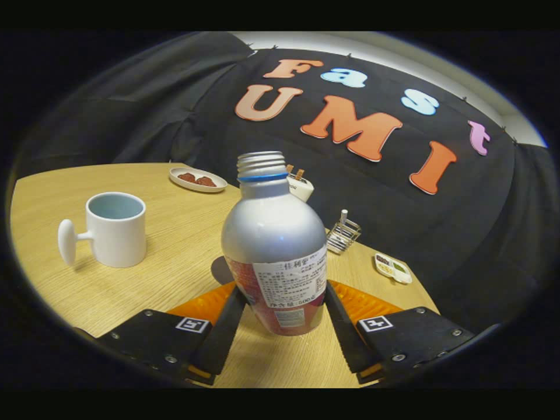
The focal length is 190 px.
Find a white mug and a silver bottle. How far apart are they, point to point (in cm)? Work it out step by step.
White mug: at (127, 244), depth: about 18.8 cm
Silver bottle: at (272, 228), depth: about 9.5 cm
Difference across the image: about 19.7 cm
Depth difference = 18.8 - 9.5 = 9.3 cm
Distance = sqrt(difference across the image^2 + depth difference^2) = sqrt(19.7^2 + 9.3^2) = 21.8 cm
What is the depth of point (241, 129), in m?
0.786
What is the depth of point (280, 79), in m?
0.649
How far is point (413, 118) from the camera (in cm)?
54.4
